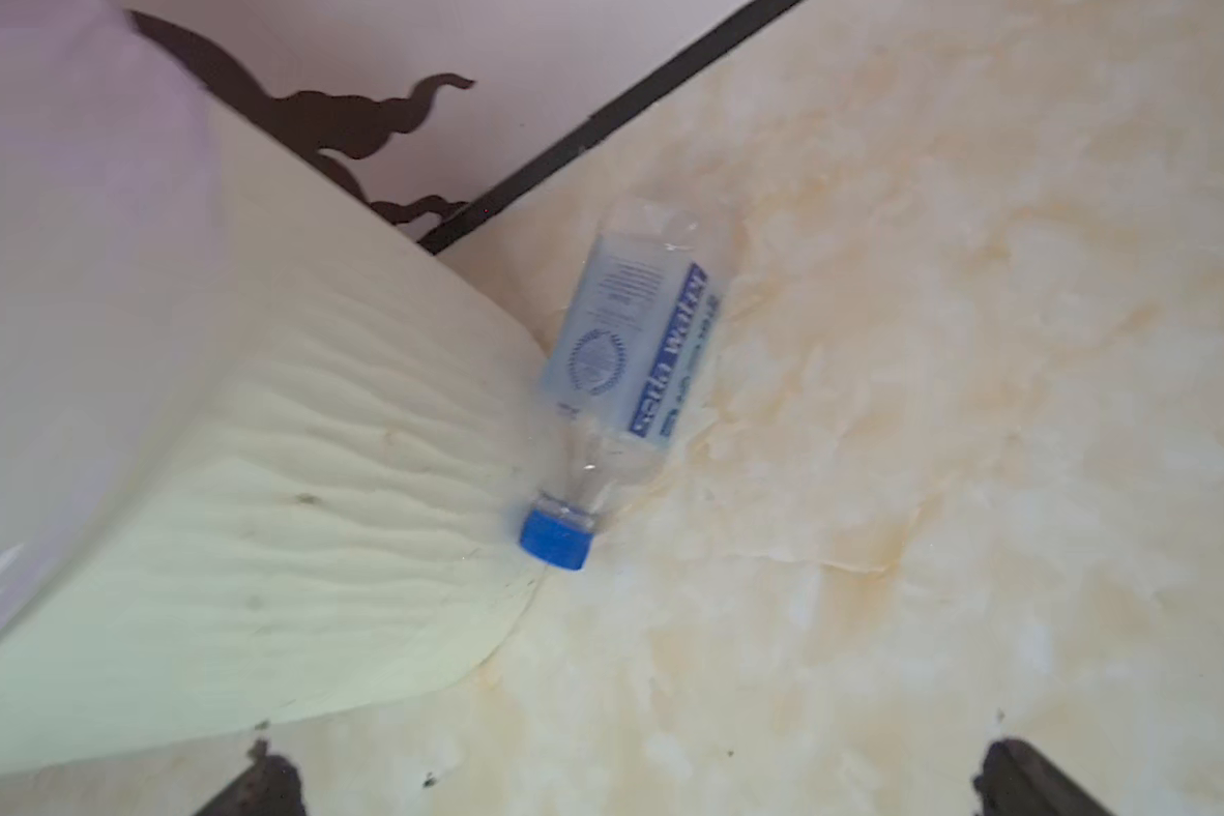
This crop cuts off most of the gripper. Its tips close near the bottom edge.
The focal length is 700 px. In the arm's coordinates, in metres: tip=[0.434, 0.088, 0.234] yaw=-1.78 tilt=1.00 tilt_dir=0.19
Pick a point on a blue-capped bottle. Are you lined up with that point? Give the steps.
Blue-capped bottle: at (644, 311)
Going straight down, the gripper lands at: (923, 738)
Error right in the image ~ -0.077 m
Error up in the image ~ 0.157 m
Image right, in the arm's axes = (cos(yaw), sin(yaw)) = (cos(-1.78), sin(-1.78)) = (-0.208, -0.978)
Image up, in the arm's axes = (-sin(yaw), cos(yaw)) = (0.978, -0.208)
Move = error right * image right + error up * image up = -0.077 * (-0.208, -0.978) + 0.157 * (0.978, -0.208) = (0.170, 0.043) m
Goal = tip + move = (0.434, 0.088) + (0.170, 0.043) = (0.604, 0.131) m
Length of the move = sqrt(0.170**2 + 0.043**2) = 0.175 m
Lined up (within 0.02 m)? 0.175 >= 0.02, so no
